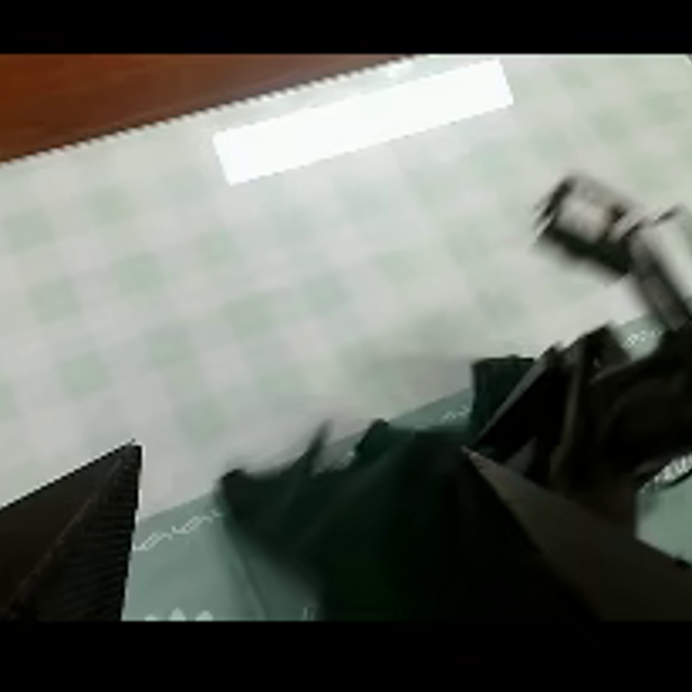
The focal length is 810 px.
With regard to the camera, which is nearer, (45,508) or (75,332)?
(45,508)

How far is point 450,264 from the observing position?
0.80 meters

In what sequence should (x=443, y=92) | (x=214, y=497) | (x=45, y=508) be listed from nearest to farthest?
(x=45, y=508)
(x=214, y=497)
(x=443, y=92)

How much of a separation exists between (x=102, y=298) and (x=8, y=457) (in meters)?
0.16

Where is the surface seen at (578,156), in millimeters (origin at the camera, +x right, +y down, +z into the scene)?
(252, -205, 893)

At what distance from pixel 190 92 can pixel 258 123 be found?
78mm

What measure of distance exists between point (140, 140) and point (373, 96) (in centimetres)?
25.5

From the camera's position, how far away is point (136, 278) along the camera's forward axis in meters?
0.73

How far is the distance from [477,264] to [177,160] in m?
0.31

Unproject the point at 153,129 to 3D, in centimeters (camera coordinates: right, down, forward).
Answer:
(-19.3, -21.7, 80.7)

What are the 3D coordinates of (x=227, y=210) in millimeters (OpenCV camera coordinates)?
(-114, -131, 780)

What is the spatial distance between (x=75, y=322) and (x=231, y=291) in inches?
5.53

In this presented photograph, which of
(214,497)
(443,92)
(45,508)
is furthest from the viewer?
(443,92)

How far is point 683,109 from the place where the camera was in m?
0.95

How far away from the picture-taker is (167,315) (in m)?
0.72

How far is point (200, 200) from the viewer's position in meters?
0.78

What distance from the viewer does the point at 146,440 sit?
66.7 centimetres

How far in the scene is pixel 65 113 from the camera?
0.80 m

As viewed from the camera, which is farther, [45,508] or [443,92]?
[443,92]

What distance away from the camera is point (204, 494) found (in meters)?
0.66

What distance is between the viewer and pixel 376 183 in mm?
827

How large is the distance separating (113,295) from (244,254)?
0.419ft

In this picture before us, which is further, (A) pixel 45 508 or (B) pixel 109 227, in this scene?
(B) pixel 109 227
